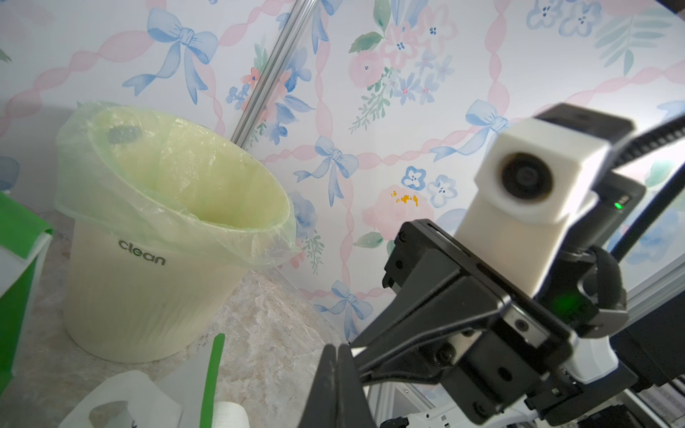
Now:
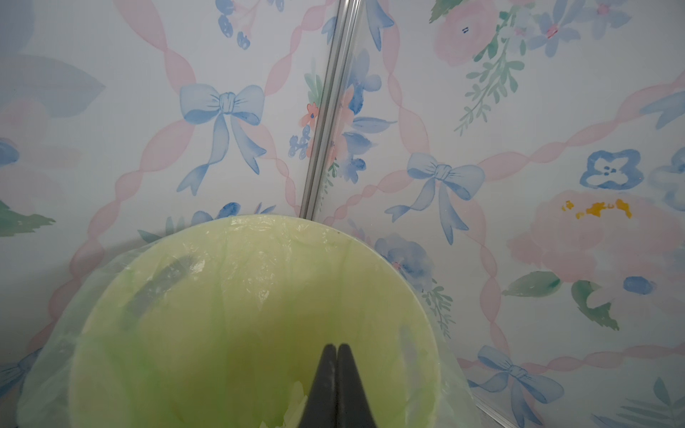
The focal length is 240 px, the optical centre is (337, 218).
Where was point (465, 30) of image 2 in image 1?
[366, 67]
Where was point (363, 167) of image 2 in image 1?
[285, 134]
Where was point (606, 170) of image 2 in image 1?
[412, 178]
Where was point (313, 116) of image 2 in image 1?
[254, 78]
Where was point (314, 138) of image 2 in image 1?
[251, 97]
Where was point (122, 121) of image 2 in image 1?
[97, 11]
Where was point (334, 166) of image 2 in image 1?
[262, 126]
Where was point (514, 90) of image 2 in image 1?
[382, 116]
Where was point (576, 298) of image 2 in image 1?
[388, 250]
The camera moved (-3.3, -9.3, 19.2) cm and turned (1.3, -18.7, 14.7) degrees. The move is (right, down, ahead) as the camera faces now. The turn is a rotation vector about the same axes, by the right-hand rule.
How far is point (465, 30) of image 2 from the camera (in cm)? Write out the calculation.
Same point in image 1: (366, 67)
Lens distortion: small, but non-square pixels can throw off triangulation
Depth ≈ 39.7 cm
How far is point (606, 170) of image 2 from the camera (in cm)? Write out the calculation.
Same point in image 1: (412, 178)
Lens distortion: small
Without the rotation = (412, 178) rotated by (-1.3, 18.7, -14.7) degrees = (495, 146)
Disparity in x = 495 − 606 = -111 px
Pixels from centre = 495 − 337 = 158 px
Depth = (focal length × move right − pixels from centre × move ahead) / disparity = (240 × (-3.3) − 158 × 19.2) / (-111) = (-792 − 3033.6) / (-111) = -3825.6 / (-111) = 34.5 cm
